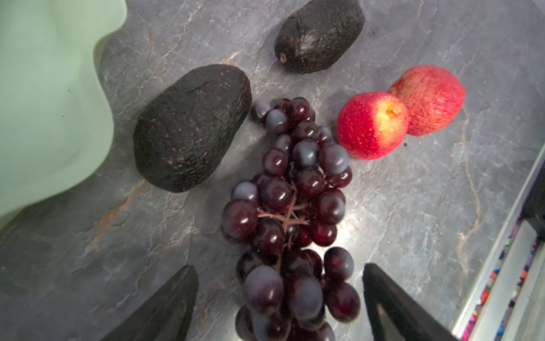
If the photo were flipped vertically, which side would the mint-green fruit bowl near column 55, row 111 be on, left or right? left
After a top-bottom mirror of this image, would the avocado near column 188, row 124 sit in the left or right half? left
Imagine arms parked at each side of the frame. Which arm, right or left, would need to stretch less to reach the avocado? left
